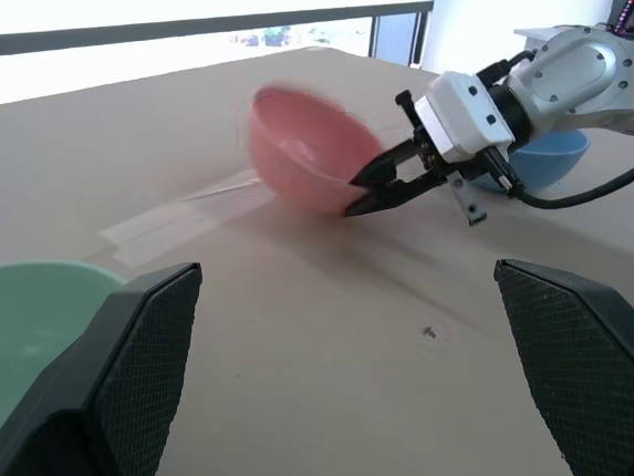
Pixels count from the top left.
**Question:** Need to know if the point at (113, 197) is further from the camera than the point at (152, 32). (yes/no)
**Answer:** no

**Question:** Does the point at (473, 205) lie farther from the camera than the point at (31, 50)? (yes/no)
**Answer:** no

**Question:** dist the point at (500, 131) to the point at (113, 197)? Say it as you would aloud.
**Answer:** thirty-one centimetres

**Question:** Does the point at (132, 330) appear deeper in the image than the point at (500, 131)? (yes/no)
**Answer:** no

